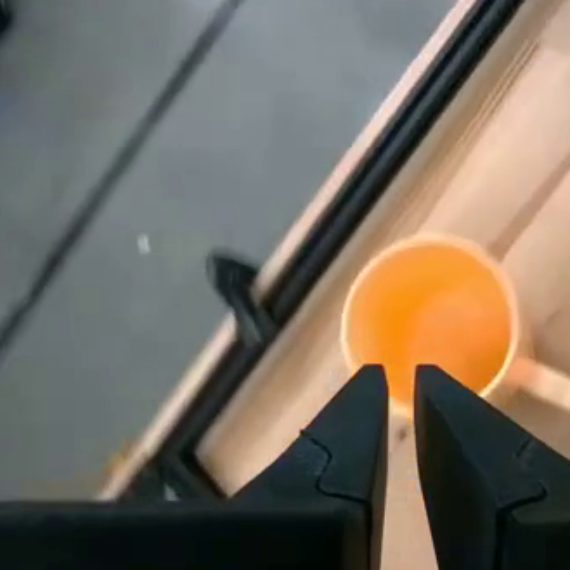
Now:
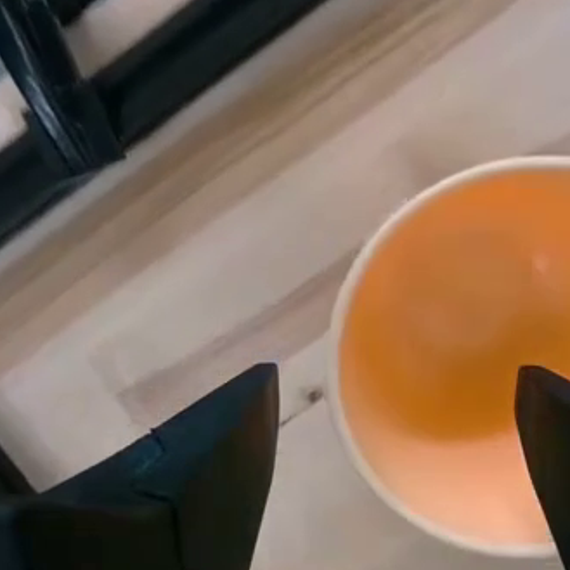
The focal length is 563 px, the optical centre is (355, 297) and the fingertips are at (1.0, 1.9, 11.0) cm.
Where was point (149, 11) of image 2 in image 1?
[277, 267]
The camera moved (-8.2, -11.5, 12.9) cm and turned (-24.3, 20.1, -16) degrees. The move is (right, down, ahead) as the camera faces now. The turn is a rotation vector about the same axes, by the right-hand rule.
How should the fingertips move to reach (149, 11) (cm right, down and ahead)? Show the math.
Same point in image 1: (277, 267)
Lens distortion: small
Without the rotation = (277, 267) rotated by (24.3, -20.1, 16) degrees = (82, -76)
Disparity in y = -76 - 11 = -87 px
Pixels from centre = -76 - 297 = -373 px
Depth = (focal length · move down - pixels from centre · move ahead) / disparity = (563 · (-11.5) - (-373) · 12.9) / (-87) = (-6474.5 - (-4811.7)) / (-87) = -1662.8 / (-87) = 19.1 cm
Right of the camera = (x - centre x) · depth / focal length = (149 - 355) · 19.1 / 563 = -7.0 cm
Down from the camera = (y - centre y) · depth / focal length = (11 - 297) · 19.1 / 563 = -9.7 cm
From the fingertips = (right, down, depth) - fingertips = (-7.0, -9.7, 19.1) - (1.0, 1.9, 11.0) = (-8.0, -11.6, 8.1) cm
Between the fingers? no
